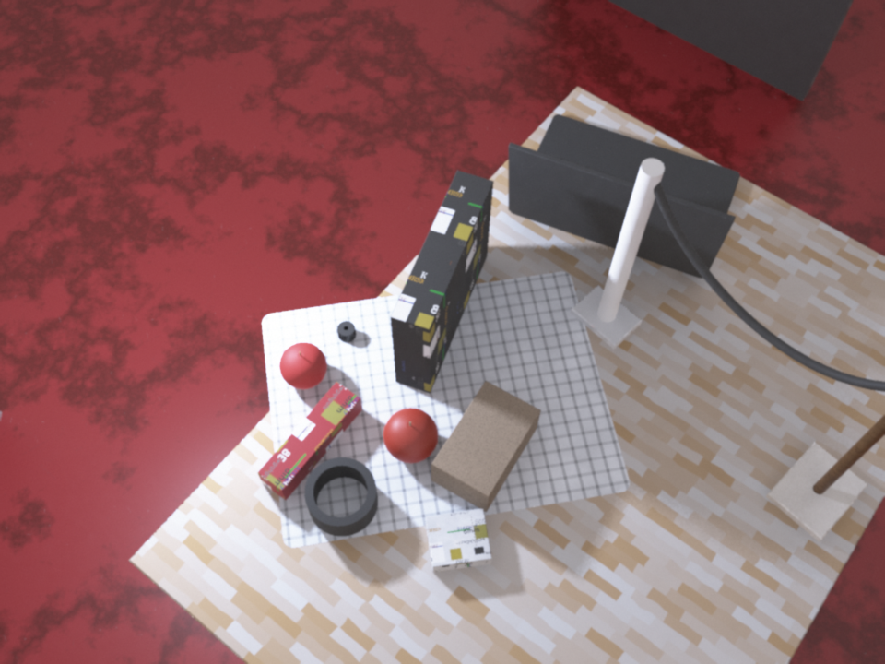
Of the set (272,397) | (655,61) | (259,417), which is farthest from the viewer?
(655,61)

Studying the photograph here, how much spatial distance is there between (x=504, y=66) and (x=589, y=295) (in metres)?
1.284

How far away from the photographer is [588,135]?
1.696 meters

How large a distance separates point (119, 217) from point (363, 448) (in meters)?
1.260

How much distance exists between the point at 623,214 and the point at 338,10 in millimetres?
1566

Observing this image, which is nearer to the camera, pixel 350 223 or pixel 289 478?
pixel 289 478

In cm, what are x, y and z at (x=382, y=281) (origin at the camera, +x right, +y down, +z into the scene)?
(-14.5, -12.0, 228.0)

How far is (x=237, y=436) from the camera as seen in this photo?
2.083m

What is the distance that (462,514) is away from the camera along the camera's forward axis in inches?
52.67

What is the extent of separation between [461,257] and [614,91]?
4.656 feet

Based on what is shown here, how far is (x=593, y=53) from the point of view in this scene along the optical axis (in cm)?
265.0

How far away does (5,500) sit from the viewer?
6.590 feet

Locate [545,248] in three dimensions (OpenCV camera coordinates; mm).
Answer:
(172, -140, 1591)

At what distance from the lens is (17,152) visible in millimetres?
2463

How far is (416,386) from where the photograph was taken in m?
1.456

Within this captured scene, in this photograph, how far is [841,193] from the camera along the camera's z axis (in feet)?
7.936

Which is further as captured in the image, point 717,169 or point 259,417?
point 259,417
